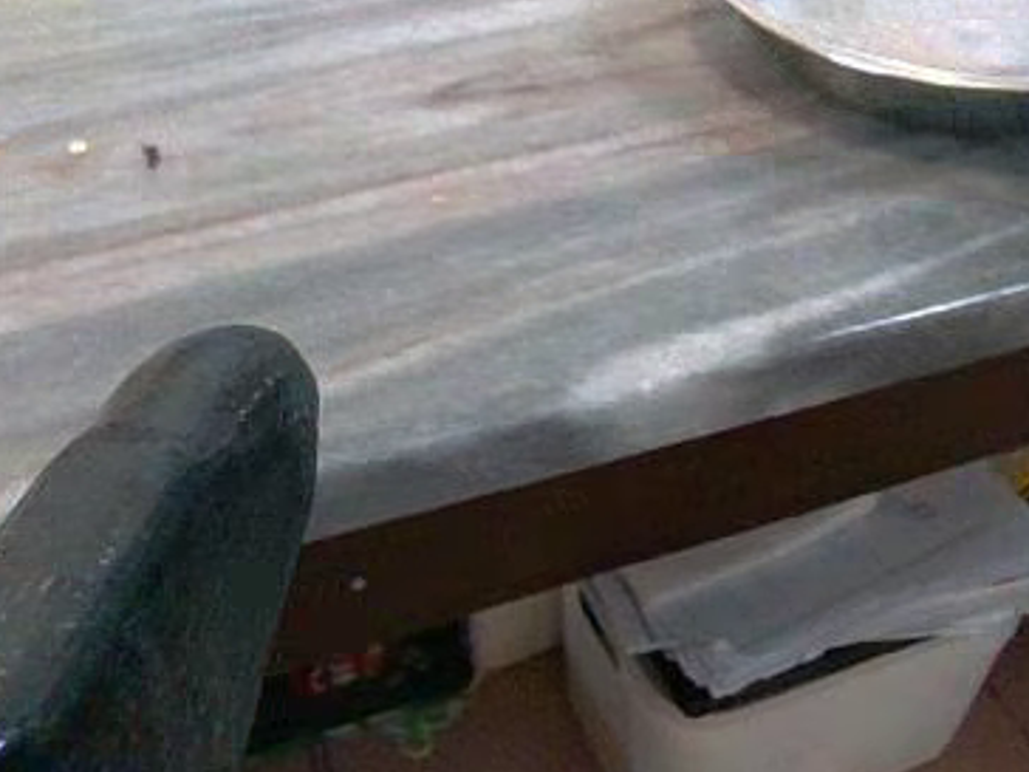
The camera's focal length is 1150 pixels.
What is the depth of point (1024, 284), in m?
0.228
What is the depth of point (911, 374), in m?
0.224
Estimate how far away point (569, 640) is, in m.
0.908
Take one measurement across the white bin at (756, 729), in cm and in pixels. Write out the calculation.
True span ≈ 29.6 cm
Edges: (580, 717), (944, 743)
Apparent span = sqrt((944 - 580)^2 + (743 - 717)^2) = 365 px
